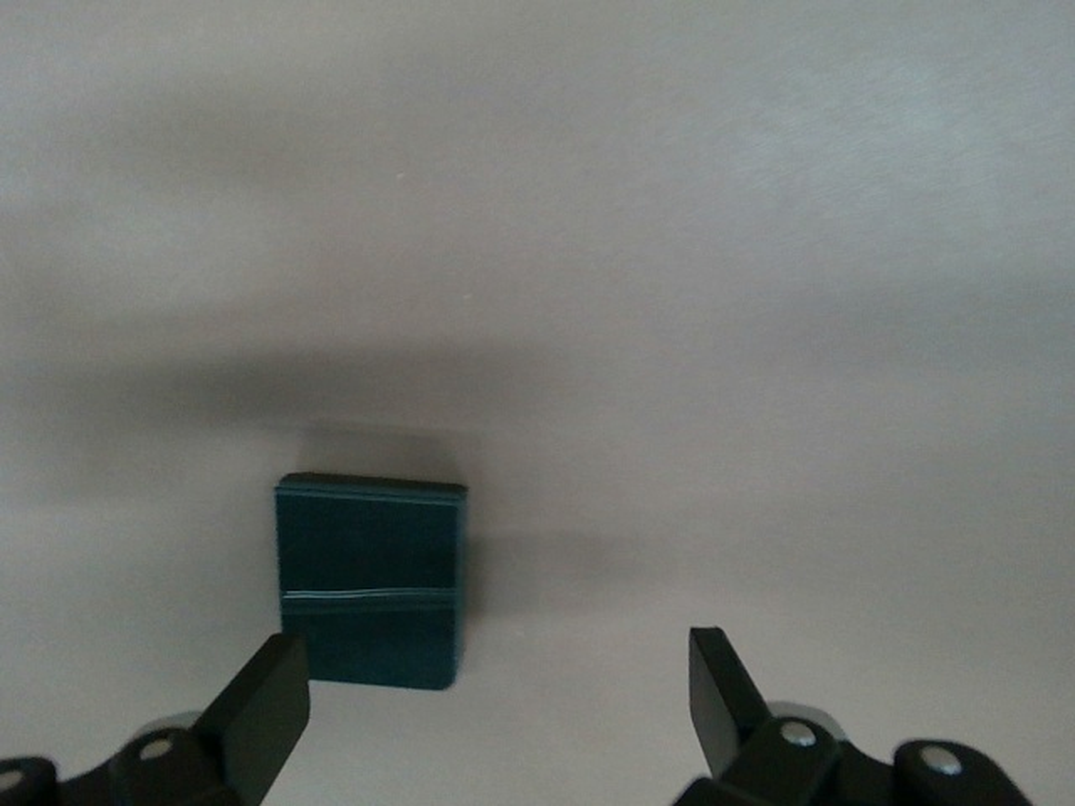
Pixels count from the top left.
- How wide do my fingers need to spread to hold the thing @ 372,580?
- 71 millimetres
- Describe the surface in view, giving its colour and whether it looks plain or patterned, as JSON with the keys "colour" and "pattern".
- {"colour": "light grey", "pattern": "plain"}
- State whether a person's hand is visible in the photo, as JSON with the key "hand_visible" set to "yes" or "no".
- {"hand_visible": "no"}
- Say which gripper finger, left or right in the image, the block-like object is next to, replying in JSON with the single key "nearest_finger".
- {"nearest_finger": "left"}
